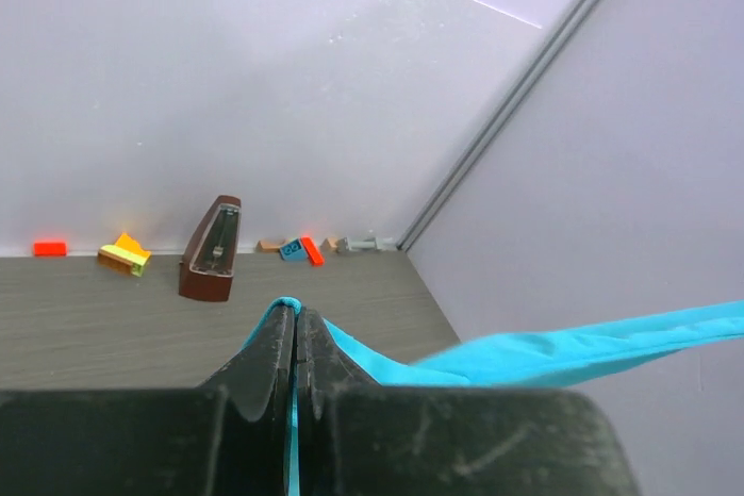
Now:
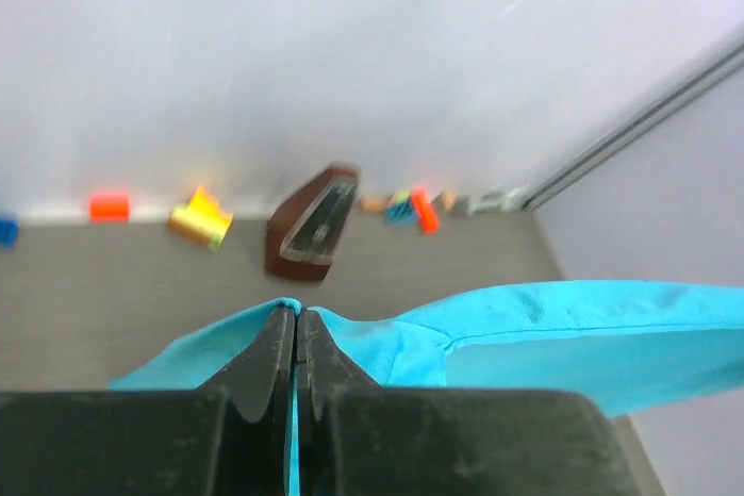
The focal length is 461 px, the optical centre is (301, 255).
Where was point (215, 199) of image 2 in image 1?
[137, 242]
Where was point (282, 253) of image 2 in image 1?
[192, 269]
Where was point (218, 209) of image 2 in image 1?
[139, 247]
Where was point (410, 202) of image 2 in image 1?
[299, 242]
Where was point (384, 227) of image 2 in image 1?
[281, 261]
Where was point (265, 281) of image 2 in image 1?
[180, 299]
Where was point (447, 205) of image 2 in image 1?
[332, 246]
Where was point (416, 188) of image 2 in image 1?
[304, 234]
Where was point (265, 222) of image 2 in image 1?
[179, 256]
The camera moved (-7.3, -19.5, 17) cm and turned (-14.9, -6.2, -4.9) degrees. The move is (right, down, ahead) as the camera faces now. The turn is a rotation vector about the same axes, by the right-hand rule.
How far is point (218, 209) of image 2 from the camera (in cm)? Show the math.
Match in image 1: (139, 247)
Lens distortion: small
With the camera's turn undone = (139, 247) rotated by (14.9, 6.2, 4.9) degrees = (194, 114)
Parallax in y = 114 - 209 = -95 px
Pixels from centre = 114 - 255 = -141 px
Depth = (focal length · move down - pixels from centre · move ahead) / parallax = (461 · (-19.5) - (-141) · 17) / (-95) = (-8989.5 - (-2397)) / (-95) = -6592.5 / (-95) = 69.4 cm
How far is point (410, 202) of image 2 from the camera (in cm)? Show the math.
Match in image 1: (299, 242)
Lens distortion: small
With the camera's turn undone = (299, 242) rotated by (14.9, 6.2, 4.9) degrees = (357, 120)
Parallax in y = 120 - 202 = -82 px
Pixels from centre = 120 - 255 = -135 px
Depth = (focal length · move down - pixels from centre · move ahead) / parallax = (461 · (-19.5) - (-135) · 17) / (-82) = (-8989.5 - (-2295)) / (-82) = -6694.5 / (-82) = 81.6 cm
